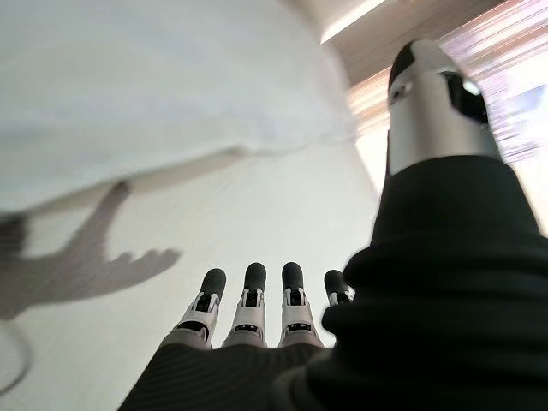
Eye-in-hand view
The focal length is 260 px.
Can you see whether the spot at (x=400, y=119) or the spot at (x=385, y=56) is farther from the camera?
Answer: The spot at (x=385, y=56).
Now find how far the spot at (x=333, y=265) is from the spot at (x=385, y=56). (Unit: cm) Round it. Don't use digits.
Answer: Two hundred two centimetres.
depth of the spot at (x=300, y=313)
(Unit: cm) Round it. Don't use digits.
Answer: Twelve centimetres.
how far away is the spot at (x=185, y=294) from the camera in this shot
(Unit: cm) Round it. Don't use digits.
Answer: Twenty-five centimetres.
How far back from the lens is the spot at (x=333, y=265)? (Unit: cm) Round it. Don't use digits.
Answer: Thirty-eight centimetres.
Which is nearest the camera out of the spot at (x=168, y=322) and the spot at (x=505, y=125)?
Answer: The spot at (x=168, y=322).
